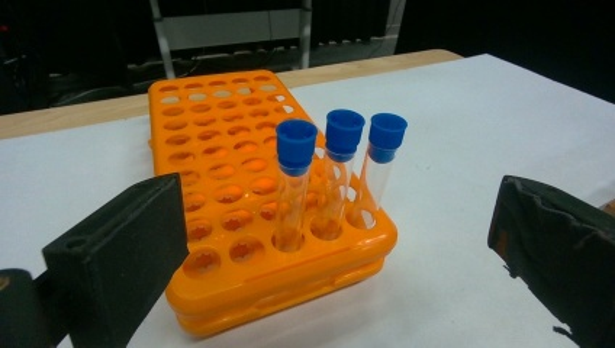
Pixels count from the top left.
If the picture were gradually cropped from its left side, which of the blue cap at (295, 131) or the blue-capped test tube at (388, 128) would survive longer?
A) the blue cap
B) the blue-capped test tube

B

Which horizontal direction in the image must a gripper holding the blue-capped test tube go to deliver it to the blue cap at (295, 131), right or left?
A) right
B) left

B

